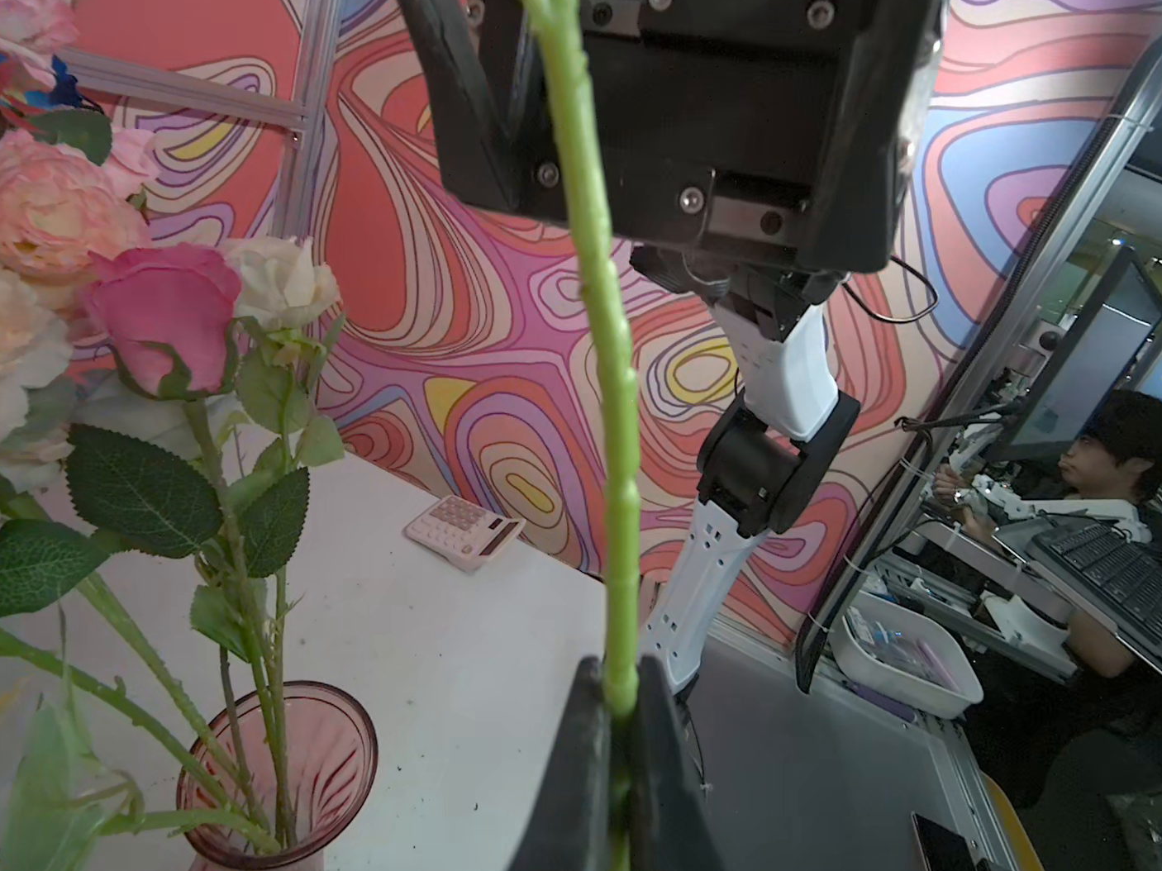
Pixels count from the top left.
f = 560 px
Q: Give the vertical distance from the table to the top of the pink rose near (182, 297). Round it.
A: 0.47 m
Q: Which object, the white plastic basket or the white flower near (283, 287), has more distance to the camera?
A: the white plastic basket
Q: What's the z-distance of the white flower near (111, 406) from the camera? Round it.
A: 0.23 m
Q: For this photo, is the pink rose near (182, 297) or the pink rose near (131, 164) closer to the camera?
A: the pink rose near (182, 297)
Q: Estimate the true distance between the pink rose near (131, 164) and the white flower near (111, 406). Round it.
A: 0.19 m
